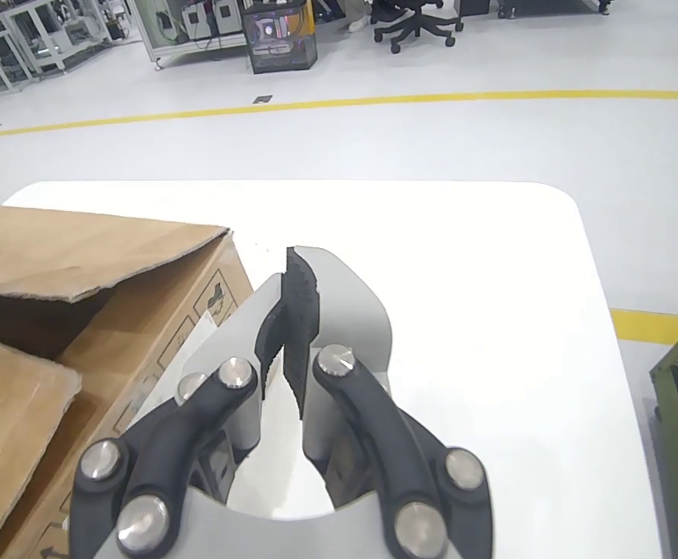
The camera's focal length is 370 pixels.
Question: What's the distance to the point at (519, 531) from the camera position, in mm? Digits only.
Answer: 251

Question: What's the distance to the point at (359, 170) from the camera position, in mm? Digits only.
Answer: 1677

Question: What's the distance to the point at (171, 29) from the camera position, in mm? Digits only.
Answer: 2899

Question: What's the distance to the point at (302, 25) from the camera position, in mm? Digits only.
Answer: 2437

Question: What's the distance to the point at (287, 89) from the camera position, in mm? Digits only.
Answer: 2376

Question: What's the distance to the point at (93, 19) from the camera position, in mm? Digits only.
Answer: 3897

